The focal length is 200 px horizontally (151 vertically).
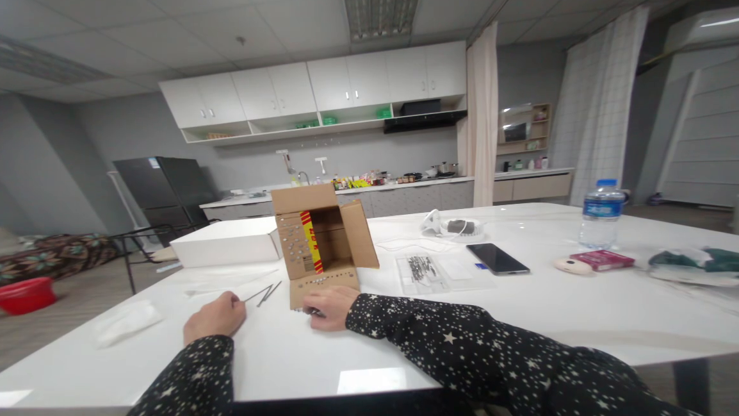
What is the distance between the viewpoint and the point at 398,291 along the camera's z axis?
0.432 meters

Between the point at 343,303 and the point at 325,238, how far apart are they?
1.101 feet

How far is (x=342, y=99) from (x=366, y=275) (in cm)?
242.9

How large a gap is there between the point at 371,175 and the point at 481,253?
6.975 feet

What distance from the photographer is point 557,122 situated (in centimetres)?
261.6

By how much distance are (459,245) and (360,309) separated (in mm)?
415

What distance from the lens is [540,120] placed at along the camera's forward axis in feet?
8.539

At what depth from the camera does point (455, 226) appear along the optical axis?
2.158 ft

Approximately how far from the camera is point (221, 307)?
385 mm

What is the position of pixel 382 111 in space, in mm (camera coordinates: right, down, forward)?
(146, -1467, 2319)

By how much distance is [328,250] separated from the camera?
2.150 ft

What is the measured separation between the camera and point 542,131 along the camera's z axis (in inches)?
106.46

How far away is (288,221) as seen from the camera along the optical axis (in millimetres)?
476

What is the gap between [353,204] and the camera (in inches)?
17.79

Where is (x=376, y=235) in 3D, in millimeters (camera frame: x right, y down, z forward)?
(28, 147, 810)

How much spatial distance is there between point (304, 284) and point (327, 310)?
13.0 centimetres

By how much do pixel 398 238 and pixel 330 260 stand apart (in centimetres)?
26.2

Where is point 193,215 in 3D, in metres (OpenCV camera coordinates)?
(-2.305, 0.130, 2.659)
